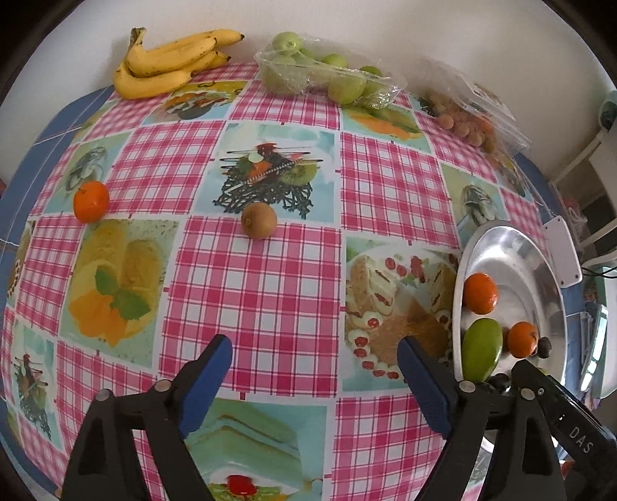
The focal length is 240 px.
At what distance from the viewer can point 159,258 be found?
5.89 inches

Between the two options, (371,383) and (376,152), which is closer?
(371,383)

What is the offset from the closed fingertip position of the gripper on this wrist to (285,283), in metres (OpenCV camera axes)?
(-0.018, -0.026, 0.028)

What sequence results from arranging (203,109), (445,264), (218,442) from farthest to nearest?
(203,109)
(445,264)
(218,442)

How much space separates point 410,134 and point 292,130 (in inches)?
5.75

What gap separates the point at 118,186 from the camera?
16.2 centimetres

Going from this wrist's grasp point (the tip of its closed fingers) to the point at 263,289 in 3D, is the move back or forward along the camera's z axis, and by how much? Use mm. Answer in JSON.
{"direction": "forward", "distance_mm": 25}

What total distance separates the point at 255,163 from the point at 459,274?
0.188 metres

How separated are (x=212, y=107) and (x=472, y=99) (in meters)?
0.335

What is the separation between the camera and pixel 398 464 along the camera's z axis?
124 millimetres

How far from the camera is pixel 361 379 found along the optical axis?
14.5cm

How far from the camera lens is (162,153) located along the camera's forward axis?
0.180m

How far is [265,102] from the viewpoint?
0.222 metres

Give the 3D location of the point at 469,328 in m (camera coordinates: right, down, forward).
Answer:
(0.123, 0.045, 0.153)

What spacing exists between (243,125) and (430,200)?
205mm

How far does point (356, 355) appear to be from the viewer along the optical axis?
5.90 inches

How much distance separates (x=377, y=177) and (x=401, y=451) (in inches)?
9.16

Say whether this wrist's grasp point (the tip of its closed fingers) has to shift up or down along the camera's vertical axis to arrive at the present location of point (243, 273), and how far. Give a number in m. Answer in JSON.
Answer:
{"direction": "up", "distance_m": 0.033}

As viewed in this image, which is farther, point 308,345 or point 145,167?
point 145,167

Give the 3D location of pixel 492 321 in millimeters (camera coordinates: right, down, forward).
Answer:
(142, 40, 144)

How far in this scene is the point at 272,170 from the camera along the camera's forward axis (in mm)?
190

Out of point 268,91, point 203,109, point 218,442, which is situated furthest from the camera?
point 268,91

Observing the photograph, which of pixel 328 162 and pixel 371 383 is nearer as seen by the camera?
pixel 371 383

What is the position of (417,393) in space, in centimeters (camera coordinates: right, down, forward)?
(4.1, 4.7, 7.6)

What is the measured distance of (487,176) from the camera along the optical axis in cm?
24.7

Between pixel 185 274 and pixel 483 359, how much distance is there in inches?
8.89

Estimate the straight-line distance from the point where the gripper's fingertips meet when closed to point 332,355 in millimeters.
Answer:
30
